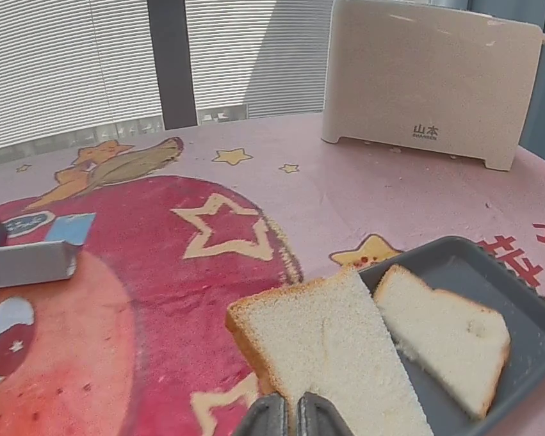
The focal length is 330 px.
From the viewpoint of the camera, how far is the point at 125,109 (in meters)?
0.710

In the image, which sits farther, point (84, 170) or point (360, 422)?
point (84, 170)

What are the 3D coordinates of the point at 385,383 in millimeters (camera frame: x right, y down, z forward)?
(34, 50, 92)

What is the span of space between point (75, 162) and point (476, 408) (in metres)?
0.430

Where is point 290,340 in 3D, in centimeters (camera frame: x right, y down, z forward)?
(0.5, 3.6, 9.5)

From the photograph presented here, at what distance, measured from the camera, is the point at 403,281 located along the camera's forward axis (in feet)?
0.587

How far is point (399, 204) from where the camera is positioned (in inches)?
10.80

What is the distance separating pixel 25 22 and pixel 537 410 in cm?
91.7

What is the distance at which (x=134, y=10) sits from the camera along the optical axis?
23.47 inches

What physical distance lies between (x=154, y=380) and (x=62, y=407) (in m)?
0.049

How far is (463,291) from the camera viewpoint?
189 mm

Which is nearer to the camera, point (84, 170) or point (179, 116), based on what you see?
point (84, 170)

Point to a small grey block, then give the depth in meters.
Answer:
(31, 264), 0.195 meters

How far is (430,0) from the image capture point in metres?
0.665

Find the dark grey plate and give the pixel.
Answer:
[528, 315]

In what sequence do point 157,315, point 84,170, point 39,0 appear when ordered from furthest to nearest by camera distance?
point 39,0, point 84,170, point 157,315

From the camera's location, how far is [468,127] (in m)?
0.319

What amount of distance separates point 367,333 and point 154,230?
7.62 inches

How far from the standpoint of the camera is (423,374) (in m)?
0.143
